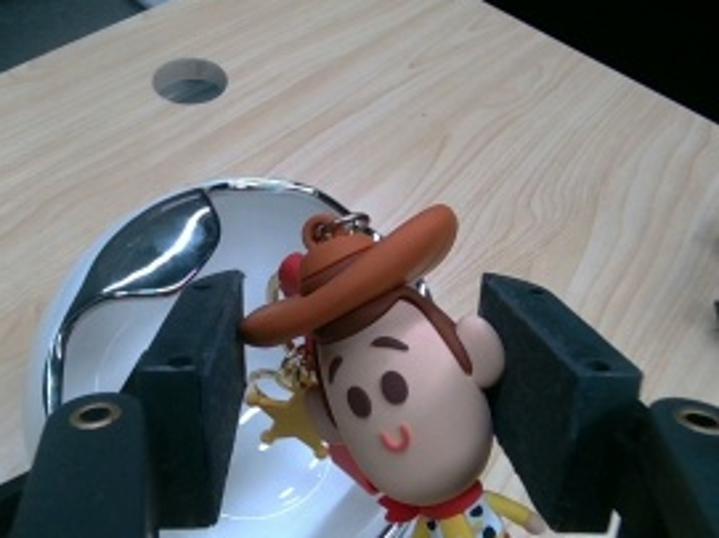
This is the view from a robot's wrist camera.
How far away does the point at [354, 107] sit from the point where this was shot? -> 38.7 centimetres
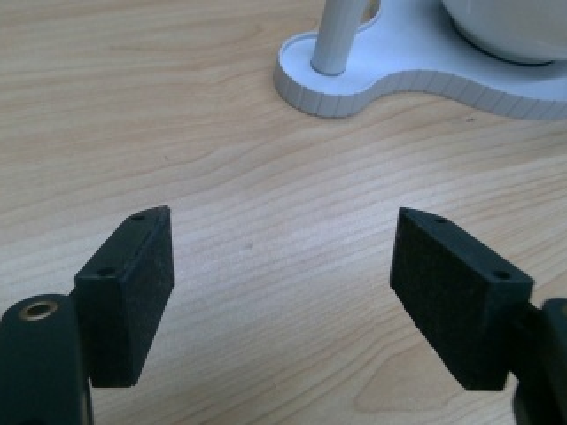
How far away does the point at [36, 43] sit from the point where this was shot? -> 21.3 centimetres
